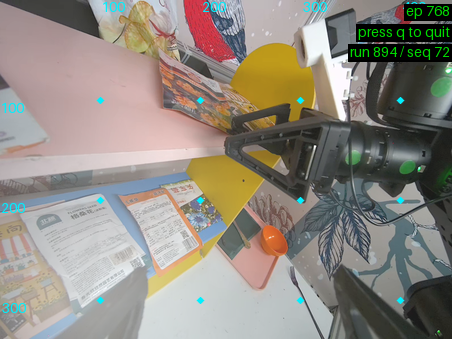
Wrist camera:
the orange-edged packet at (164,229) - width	3.7 inches.
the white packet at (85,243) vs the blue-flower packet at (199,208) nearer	The white packet.
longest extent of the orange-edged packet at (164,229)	6.6 inches.
